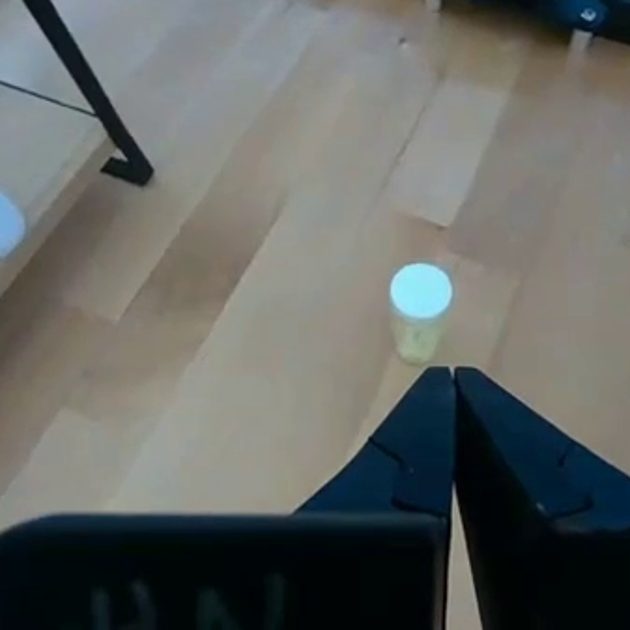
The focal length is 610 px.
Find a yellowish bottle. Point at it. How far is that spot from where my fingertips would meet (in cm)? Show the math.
Where the fingertips would meet: pixel (450, 404), depth ≈ 11.0 cm
Yellowish bottle: pixel (419, 290), depth ≈ 25.9 cm
Forward = object depth - fingertip depth = 25.9 - 11.0 = 14.9 cm
Right of the fingertips ≈ 0.1 cm
Down from the fingertips ≈ -2.3 cm
Distance = √(forward² + right² + down²) = √(14.9² + 0.1² + (-2.3)²) = 15.1 cm
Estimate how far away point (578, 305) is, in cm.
32.5
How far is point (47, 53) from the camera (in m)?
0.403
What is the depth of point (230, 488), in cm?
28.0
